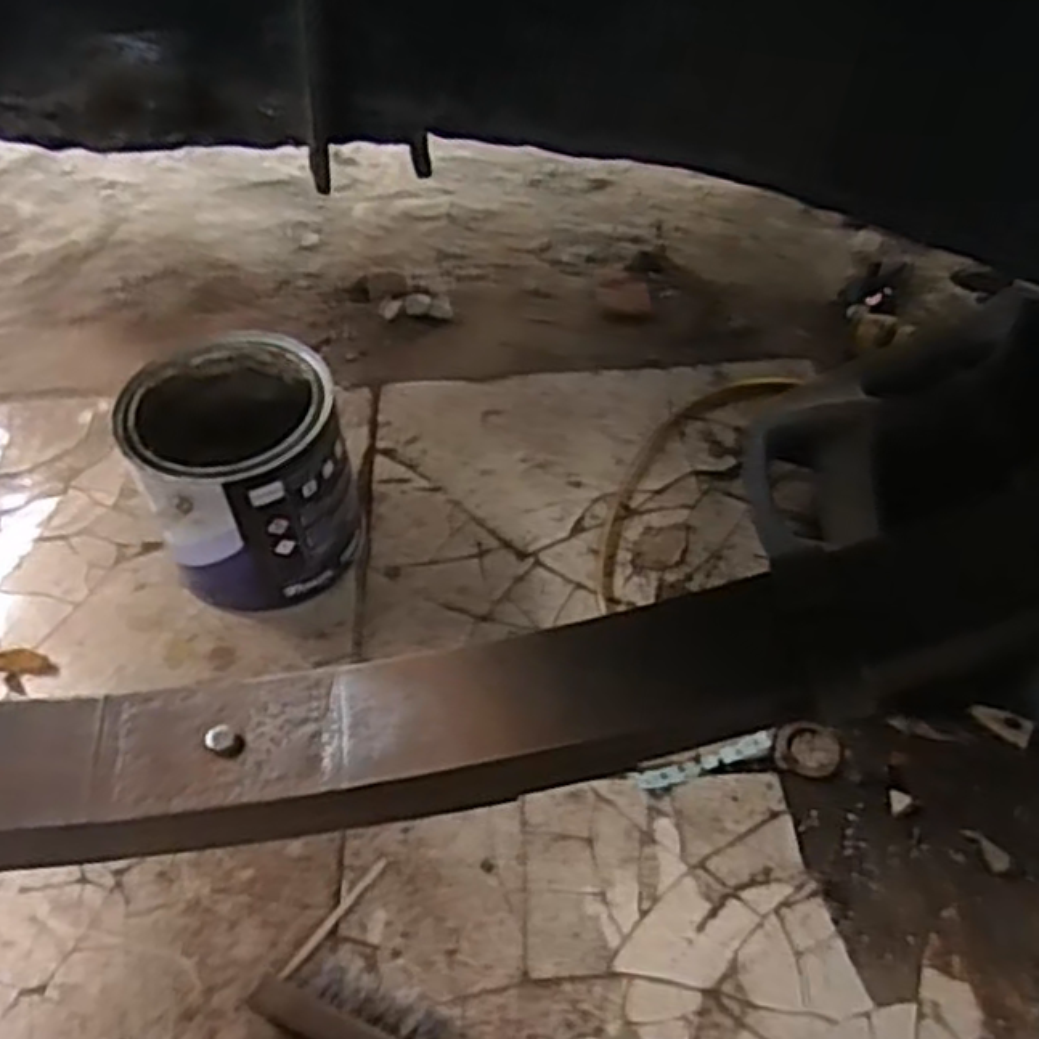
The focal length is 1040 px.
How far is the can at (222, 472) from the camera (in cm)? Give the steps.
Opposite edges: (199, 345), (297, 605)
Real size ≈ 21.3 cm
Size in the image = √((297 − 199)² + (605 − 345)²) = 278 px
Distance from the camera = focal length × real size / size in the image = 1040 × 21.3 / 278 = 79.7 cm
